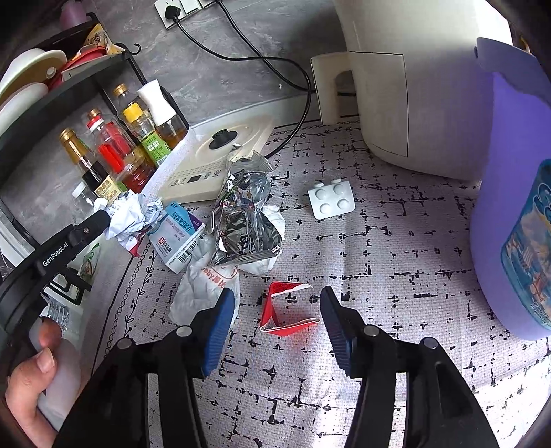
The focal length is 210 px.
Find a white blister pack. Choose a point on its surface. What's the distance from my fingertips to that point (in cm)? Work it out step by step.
Where the fingertips would meet: pixel (277, 294), depth: about 12.9 cm
White blister pack: pixel (333, 200), depth: about 19.3 cm
Forward = object depth - fingertip depth = 19.3 - 12.9 = 6.4 cm
Right of the fingertips: about 5.4 cm
Down from the fingertips: about -7.1 cm
Total distance = sqrt(forward^2 + right^2 + down^2) = sqrt(6.4^2 + 5.4^2 + (-7.1)^2) = 11.0 cm
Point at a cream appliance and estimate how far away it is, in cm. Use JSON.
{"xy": [425, 95], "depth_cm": 11.7}
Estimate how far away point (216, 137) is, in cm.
33.5
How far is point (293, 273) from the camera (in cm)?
17.9
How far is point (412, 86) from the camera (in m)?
0.12
